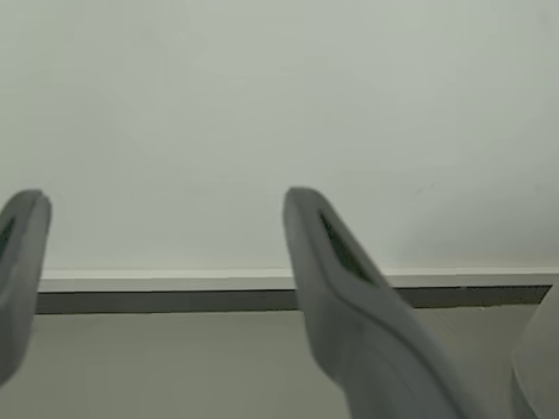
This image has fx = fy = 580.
Find the distance between the point at [418, 99] and the camera. Answer: 0.723 m
How far is the point at [482, 217] to the point at [236, 264]? Answer: 0.351 m
Between the point at [482, 217] and the point at [324, 327], which is nearer the lens? Answer: the point at [324, 327]
